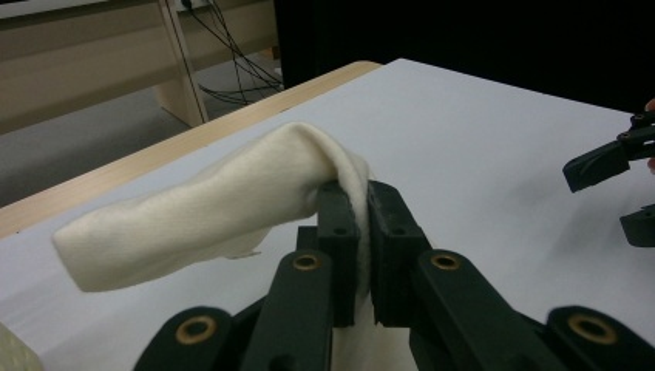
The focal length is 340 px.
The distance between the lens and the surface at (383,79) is 54.8 centimetres.
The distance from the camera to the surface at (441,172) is 35.1 centimetres.
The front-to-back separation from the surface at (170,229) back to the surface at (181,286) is 14.9 centimetres.
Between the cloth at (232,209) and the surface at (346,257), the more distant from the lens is the cloth at (232,209).
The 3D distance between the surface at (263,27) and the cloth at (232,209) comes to 179.9 centimetres.
